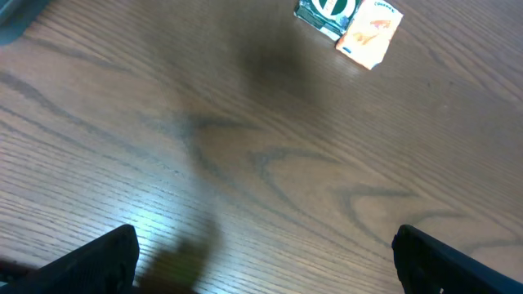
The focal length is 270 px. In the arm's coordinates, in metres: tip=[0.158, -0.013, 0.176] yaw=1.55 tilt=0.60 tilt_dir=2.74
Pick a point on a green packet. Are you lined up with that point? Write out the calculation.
Green packet: pixel (328, 15)
Where the gripper would land if it went straight down: (217, 196)
Offset right in the image ≈ 0.113 m
Offset up in the image ≈ 0.199 m
Image right, in the arm's axes = (cos(yaw), sin(yaw)) = (cos(1.55), sin(1.55)) = (0.021, 1.000)
Image up, in the arm's axes = (-sin(yaw), cos(yaw)) = (-1.000, 0.021)
Move = offset right × image right + offset up × image up = 0.113 × (0.021, 1.000) + 0.199 × (-1.000, 0.021) = (-0.197, 0.117) m
New position = tip + move = (0.158, -0.013) + (-0.197, 0.117) = (-0.039, 0.104) m
Distance to move = √((-0.197)² + 0.117²) = 0.229 m
Lined up (within 0.02 m)? 0.229 ≥ 0.02, so no
